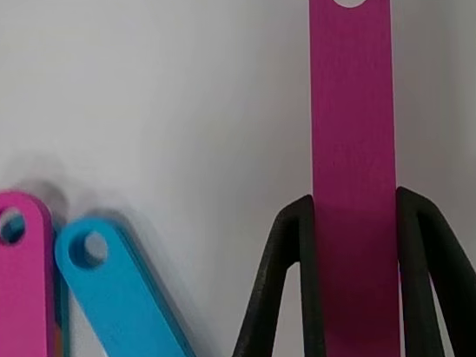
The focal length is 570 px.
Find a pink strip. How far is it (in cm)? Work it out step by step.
Pixel: (351, 31)
Opposite edges: (315, 220), (394, 218)
Span in the image = √((394 - 315)² + (220 - 218)²) = 79 px
Real span ≈ 1.7 cm
Distance = focal length · real span / span in the image = 570 · 1.7 / 79 = 12.3 cm
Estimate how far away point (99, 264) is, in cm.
14.9
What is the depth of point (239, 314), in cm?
14.8
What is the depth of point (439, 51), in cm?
14.5
